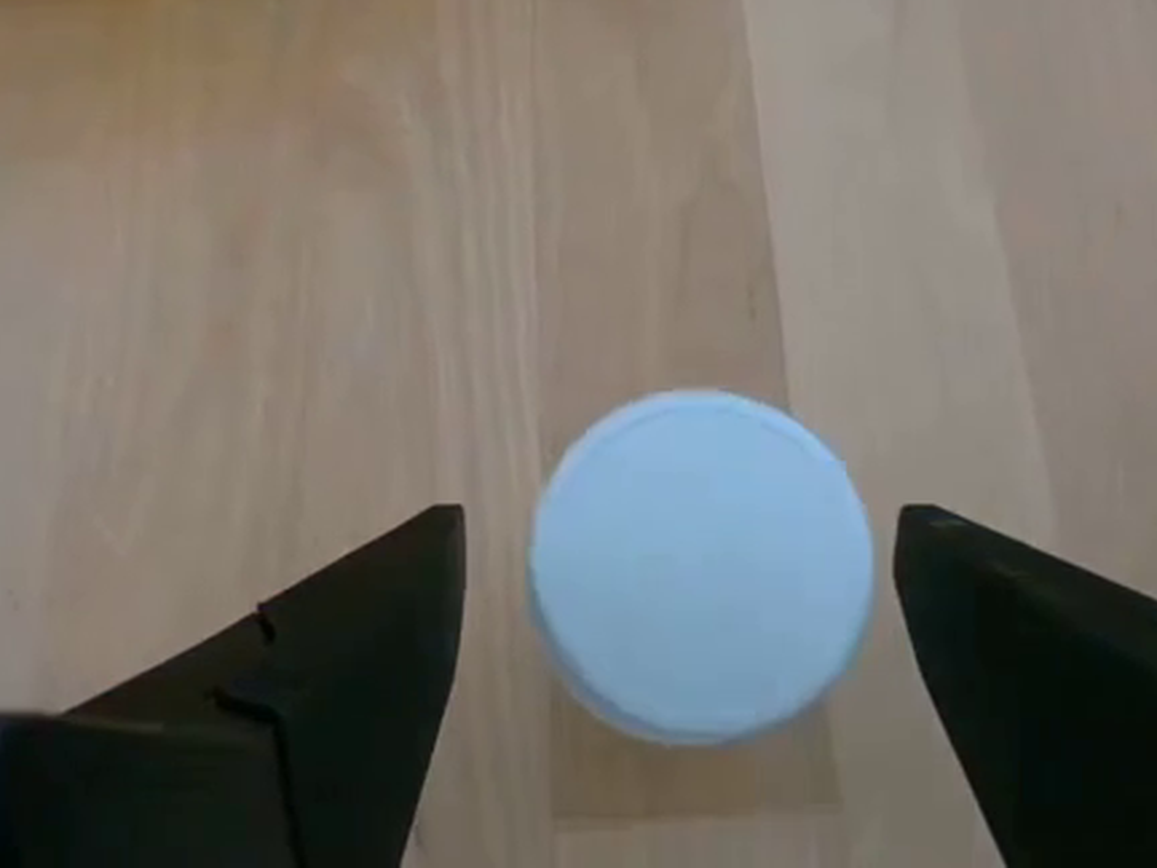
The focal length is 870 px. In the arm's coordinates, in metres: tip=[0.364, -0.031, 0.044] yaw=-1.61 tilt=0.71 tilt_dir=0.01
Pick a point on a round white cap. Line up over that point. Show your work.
Round white cap: pixel (705, 545)
Going straight down, the gripper lands at: (677, 537)
Gap right in the picture ≈ 0.002 m
Gap up in the picture ≈ -0.005 m
Picture right, in the arm's axes = (cos(yaw), sin(yaw)) = (cos(-1.61), sin(-1.61)) = (-0.039, -0.999)
Picture up, in the arm's axes = (-sin(yaw), cos(yaw)) = (0.999, -0.039)
Move = gap right × picture right + gap up × picture up = 0.002 × (-0.039, -0.999) + (-0.005) × (0.999, -0.039) = (-0.005, -0.002) m
Goal = tip + move = (0.364, -0.031) + (-0.005, -0.002) = (0.359, -0.033) m
Distance to move = √((-0.005)² + (-0.002)²) = 0.005 m
Lined up already (within 0.02 m)? 0.005 < 0.02, so yes
